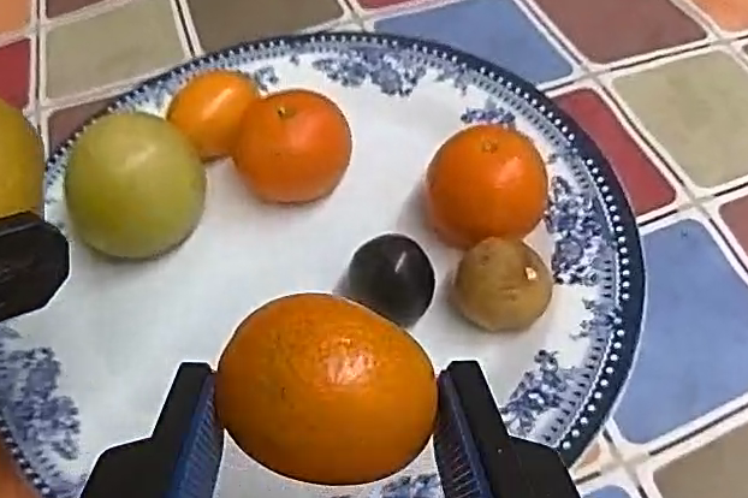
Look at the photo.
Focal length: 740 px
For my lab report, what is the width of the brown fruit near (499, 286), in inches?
About 1.1in
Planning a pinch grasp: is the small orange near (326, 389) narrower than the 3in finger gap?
Yep
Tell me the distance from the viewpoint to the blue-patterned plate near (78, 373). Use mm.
About 218mm
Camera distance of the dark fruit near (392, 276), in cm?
About 21.4cm
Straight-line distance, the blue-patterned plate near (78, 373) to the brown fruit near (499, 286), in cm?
About 13.0cm
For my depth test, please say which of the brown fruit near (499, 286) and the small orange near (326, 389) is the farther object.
The brown fruit
